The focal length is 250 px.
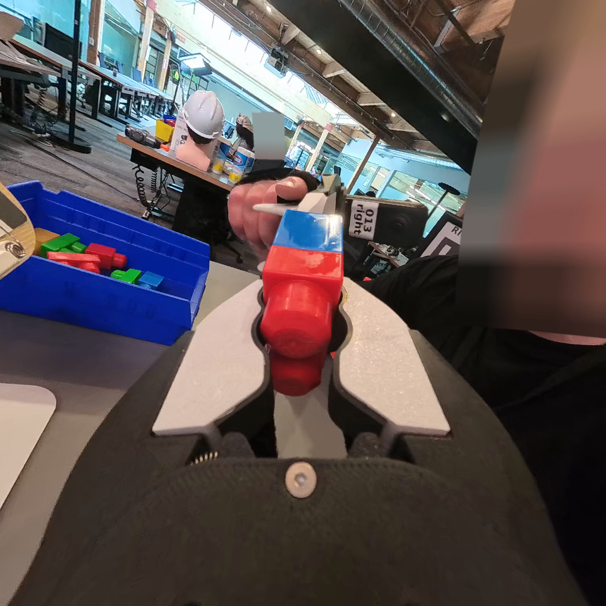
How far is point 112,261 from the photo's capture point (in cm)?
46.3

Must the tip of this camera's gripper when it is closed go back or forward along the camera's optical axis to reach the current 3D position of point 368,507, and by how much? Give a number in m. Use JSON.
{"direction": "back", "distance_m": 0.097}

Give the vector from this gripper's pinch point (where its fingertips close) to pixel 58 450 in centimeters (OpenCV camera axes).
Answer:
(-23.3, 15.0, 9.9)

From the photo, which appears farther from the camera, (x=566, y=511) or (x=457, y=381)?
(x=566, y=511)

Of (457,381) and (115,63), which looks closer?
(457,381)

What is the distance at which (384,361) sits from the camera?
79 mm

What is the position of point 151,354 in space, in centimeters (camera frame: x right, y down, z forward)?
(-22.2, 7.6, 37.3)

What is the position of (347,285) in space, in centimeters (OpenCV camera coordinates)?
(2.1, -0.8, 11.9)

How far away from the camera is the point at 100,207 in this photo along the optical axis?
1.468ft

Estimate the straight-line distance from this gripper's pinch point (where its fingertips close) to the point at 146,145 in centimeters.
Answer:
171.1

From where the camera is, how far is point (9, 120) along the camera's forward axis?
277.7 centimetres

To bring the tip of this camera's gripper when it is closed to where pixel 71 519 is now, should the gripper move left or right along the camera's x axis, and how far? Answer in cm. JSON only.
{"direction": "left", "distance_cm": 4.3}

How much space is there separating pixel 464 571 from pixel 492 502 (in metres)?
0.02

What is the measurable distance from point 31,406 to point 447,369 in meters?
0.38

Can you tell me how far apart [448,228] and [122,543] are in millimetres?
983

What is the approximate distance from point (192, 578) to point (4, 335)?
0.43m

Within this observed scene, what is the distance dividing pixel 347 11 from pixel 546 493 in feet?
15.11

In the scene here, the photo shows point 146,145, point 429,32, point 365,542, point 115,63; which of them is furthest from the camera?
point 115,63

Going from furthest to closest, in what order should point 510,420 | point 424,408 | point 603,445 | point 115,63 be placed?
point 115,63
point 510,420
point 603,445
point 424,408

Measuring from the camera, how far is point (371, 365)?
7.8 cm

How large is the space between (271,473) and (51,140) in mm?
4436

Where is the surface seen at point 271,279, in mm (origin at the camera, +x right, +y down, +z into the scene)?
(-12, -9, 98)

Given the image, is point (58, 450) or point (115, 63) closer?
point (58, 450)

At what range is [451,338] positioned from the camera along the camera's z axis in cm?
37.6

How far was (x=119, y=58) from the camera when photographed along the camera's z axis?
4.98 metres

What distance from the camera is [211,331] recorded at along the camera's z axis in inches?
3.59

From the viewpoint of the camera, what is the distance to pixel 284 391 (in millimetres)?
114
